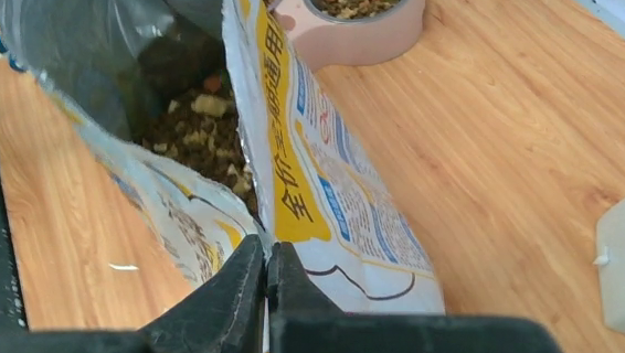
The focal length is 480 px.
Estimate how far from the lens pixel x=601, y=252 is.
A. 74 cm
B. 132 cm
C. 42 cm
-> C
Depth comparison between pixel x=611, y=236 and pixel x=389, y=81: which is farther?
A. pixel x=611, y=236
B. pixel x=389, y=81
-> B
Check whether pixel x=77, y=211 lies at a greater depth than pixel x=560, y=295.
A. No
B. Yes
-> B
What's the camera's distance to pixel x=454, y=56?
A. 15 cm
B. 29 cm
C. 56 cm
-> C
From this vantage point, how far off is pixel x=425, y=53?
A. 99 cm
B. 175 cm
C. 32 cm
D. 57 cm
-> D
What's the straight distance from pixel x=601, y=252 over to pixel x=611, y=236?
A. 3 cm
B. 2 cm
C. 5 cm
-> B
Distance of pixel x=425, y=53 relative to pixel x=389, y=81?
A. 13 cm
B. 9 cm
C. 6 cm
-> C
